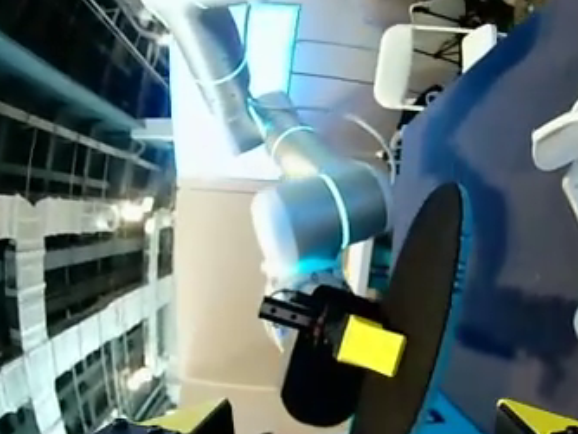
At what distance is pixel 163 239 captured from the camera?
675.9cm

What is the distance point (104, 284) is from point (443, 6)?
6.262 meters

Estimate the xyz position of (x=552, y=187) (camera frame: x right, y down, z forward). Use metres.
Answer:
(0.308, -0.046, 0.353)

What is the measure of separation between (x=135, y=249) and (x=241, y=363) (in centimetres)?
486.7

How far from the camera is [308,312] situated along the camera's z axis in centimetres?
25.6

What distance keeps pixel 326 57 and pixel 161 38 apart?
526.9 centimetres

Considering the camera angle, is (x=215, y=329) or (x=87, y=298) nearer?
(x=215, y=329)

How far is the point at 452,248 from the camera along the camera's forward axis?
0.465 ft

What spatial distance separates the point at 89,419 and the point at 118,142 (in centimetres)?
469.9

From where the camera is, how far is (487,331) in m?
0.462

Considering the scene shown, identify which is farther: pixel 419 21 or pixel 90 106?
pixel 90 106

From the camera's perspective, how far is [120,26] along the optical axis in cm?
497.5

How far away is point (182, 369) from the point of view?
270.1cm

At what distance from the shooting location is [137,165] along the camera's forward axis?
6574 millimetres

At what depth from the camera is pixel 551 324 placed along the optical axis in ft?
1.053

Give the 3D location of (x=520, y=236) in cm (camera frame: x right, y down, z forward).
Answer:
(30.3, 1.8, 41.5)
